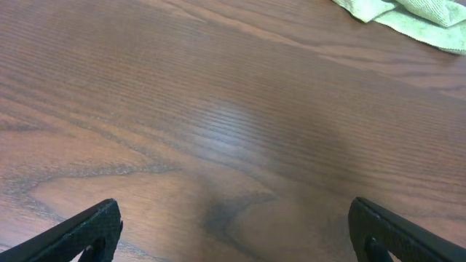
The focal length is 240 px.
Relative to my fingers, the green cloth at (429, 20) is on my right.
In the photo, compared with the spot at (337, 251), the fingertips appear higher.
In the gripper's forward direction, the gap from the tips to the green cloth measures 31.9 cm.
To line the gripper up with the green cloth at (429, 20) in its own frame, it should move 29.7 cm to the right and 7.4 cm up.
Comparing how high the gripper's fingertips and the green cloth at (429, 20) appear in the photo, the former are lower.
